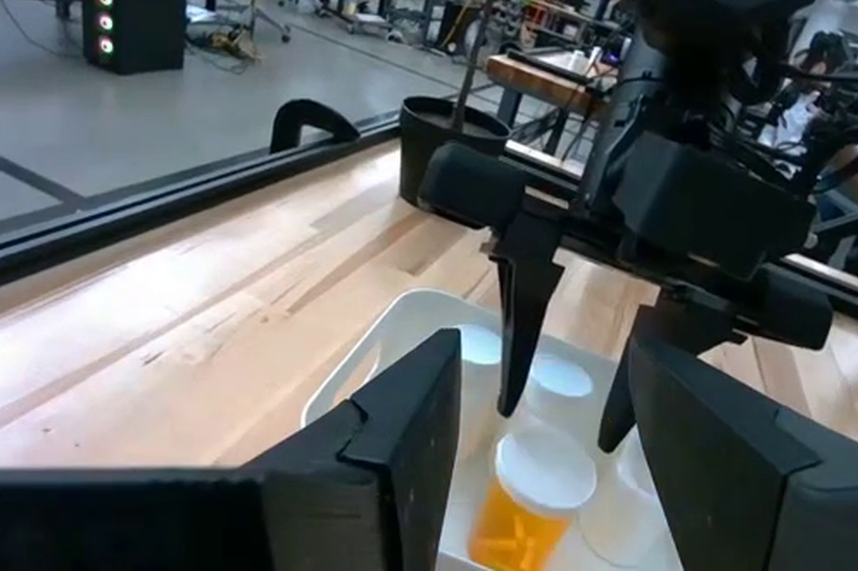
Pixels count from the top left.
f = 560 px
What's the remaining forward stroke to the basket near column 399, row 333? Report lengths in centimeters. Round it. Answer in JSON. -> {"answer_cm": 19}
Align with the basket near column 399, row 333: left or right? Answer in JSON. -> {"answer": "left"}
